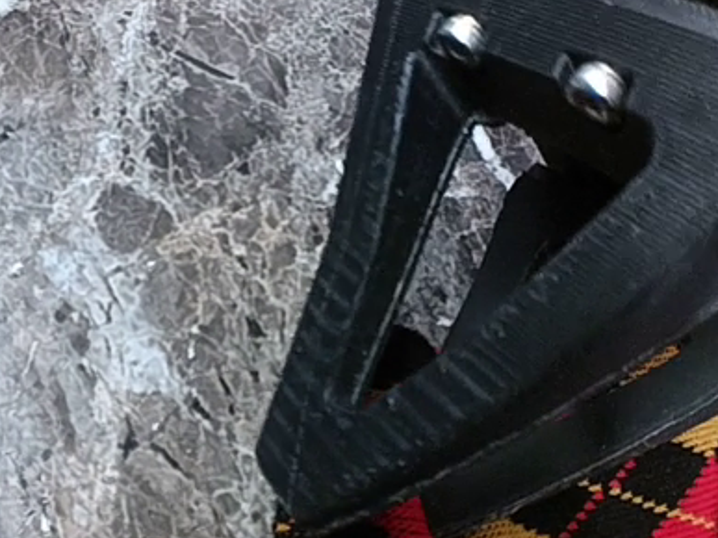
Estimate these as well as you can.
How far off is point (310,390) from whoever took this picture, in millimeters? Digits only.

82

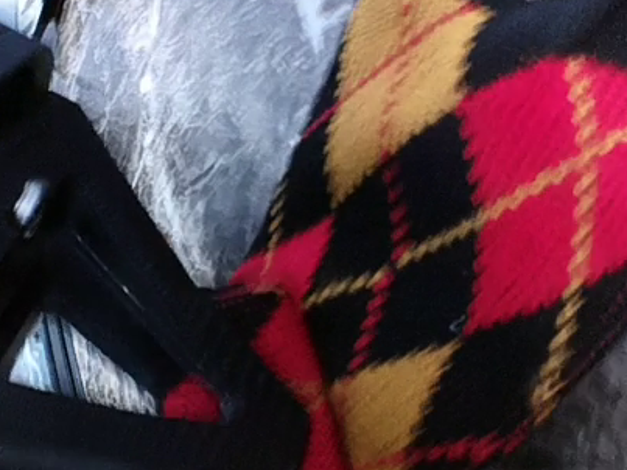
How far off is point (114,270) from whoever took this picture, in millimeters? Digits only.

90

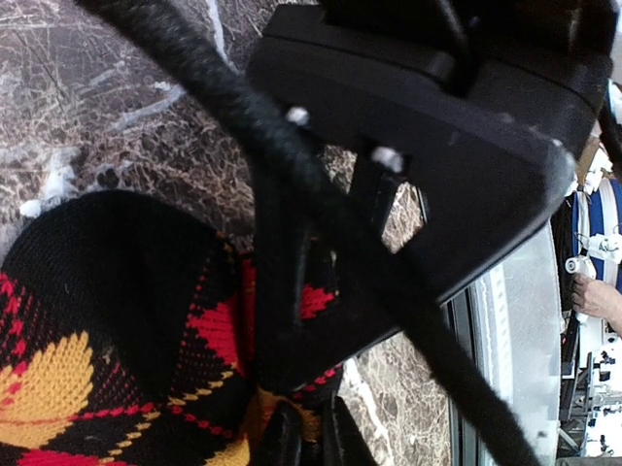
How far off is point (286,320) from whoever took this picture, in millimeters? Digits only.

76

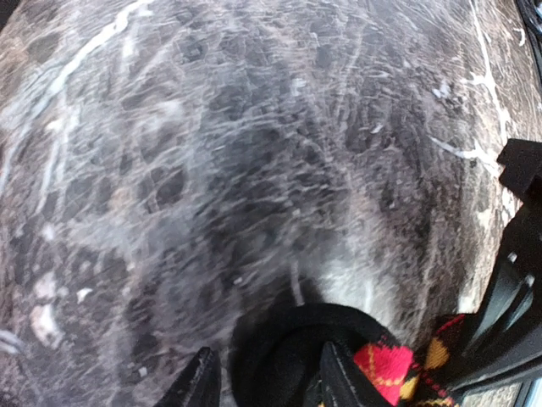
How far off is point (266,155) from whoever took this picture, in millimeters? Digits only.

107

